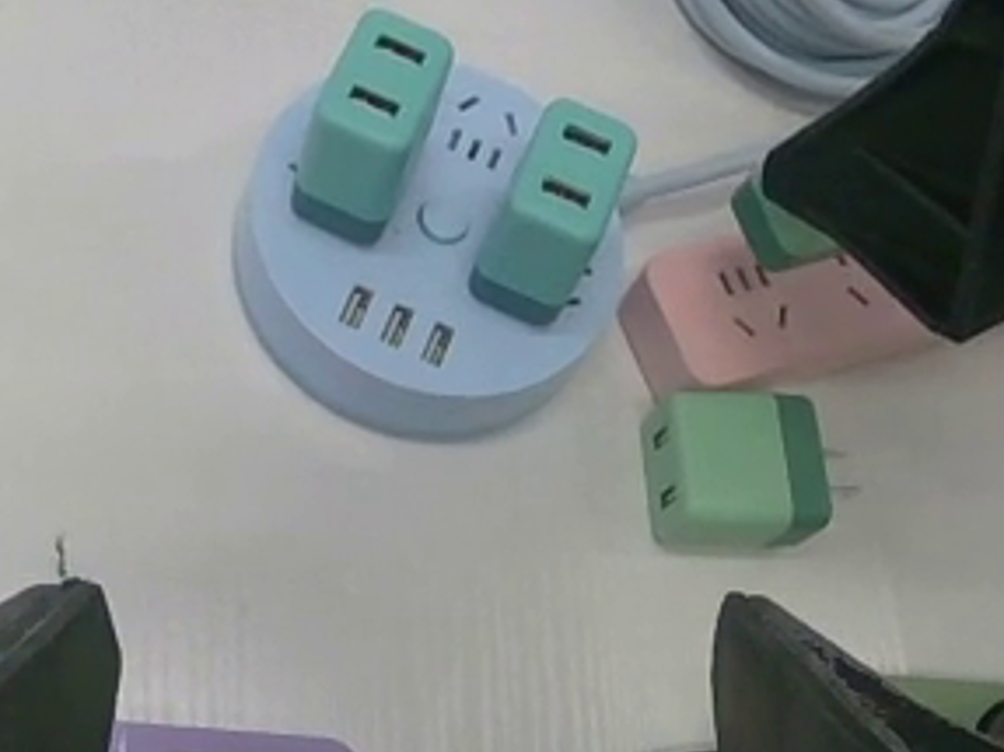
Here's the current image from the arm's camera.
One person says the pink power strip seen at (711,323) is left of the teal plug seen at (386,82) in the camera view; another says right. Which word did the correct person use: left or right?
right
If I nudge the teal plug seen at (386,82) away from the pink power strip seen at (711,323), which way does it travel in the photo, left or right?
left
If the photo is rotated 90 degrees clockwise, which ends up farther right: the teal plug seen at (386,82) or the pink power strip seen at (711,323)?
the teal plug
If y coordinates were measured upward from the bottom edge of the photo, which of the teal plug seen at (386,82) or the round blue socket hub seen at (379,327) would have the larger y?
the teal plug
